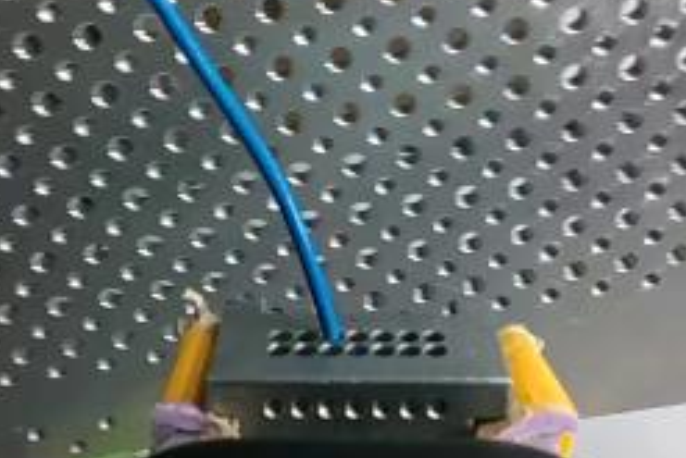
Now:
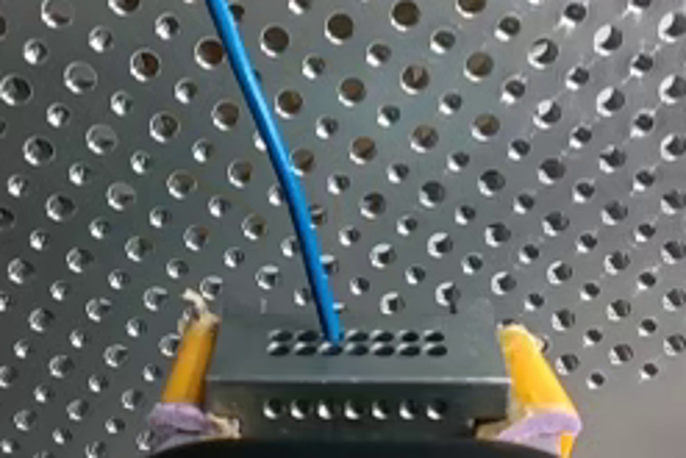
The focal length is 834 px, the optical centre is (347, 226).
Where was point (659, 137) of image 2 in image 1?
[675, 48]
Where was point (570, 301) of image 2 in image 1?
[582, 207]
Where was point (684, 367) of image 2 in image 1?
[685, 277]
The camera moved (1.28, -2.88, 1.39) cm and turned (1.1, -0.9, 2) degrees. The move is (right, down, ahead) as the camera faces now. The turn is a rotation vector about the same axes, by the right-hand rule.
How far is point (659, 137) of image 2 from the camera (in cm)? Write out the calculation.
Match in image 1: (675, 48)
Lens distortion: small
With the camera's turn undone = (675, 48) rotated by (-1.1, 0.9, -2) degrees = (683, 52)
Parallax in y = 52 - 137 = -85 px
Pixels from centre = 52 - 226 = -174 px
Depth = (focal length · move down - pixels from centre · move ahead) / parallax = (834 · (-2.88) - (-174) · 1.39) / (-85) = (-2401.92 - (-241.86)) / (-85) = -2160.06 / (-85) = 25.4 cm
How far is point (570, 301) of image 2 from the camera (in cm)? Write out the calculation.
Match in image 1: (582, 207)
Lens distortion: small
With the camera's turn undone = (582, 207) rotated by (-1.1, 0.9, -2) degrees = (596, 215)
Parallax in y = 215 - 301 = -86 px
Pixels from centre = 215 - 226 = -11 px
Depth = (focal length · move down - pixels from centre · move ahead) / parallax = (834 · (-2.88) - (-11) · 1.39) / (-86) = (-2401.92 - (-15.29)) / (-86) = -2386.63 / (-86) = 27.8 cm
